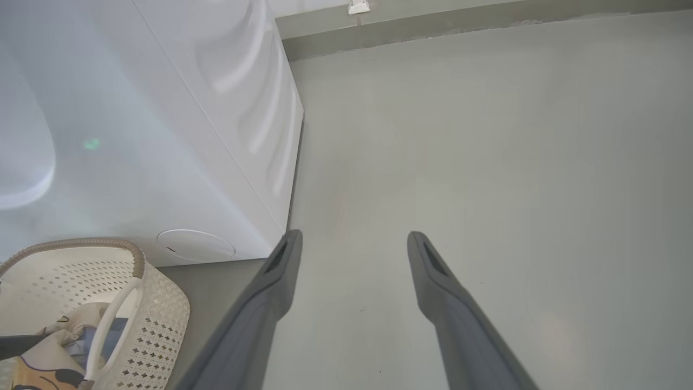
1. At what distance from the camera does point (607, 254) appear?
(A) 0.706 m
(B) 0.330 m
(B)
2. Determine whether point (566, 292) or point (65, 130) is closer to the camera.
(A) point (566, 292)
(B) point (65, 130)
(B)
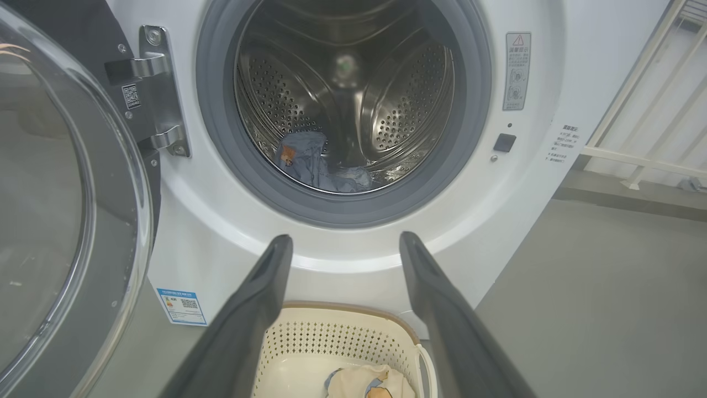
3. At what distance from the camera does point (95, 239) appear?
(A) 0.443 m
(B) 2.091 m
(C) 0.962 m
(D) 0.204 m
(D)
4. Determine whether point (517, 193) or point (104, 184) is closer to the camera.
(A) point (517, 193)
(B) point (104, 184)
(B)
